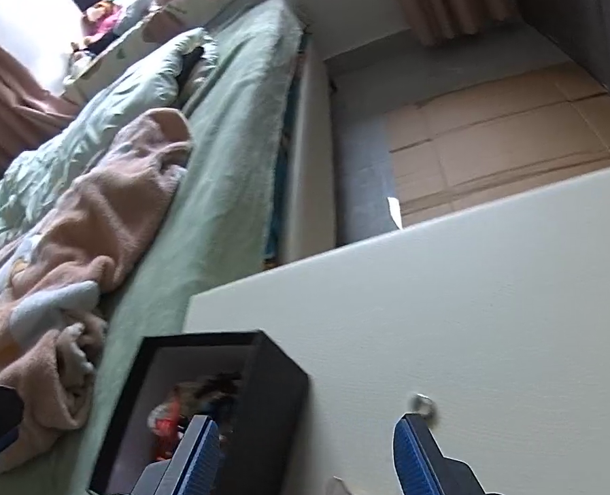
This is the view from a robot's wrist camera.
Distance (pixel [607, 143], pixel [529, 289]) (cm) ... 86.5
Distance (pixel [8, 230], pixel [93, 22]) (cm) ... 179.0
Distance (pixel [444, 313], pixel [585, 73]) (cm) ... 122.2
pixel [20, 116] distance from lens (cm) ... 162.2
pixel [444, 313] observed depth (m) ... 0.236
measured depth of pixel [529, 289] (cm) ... 21.7
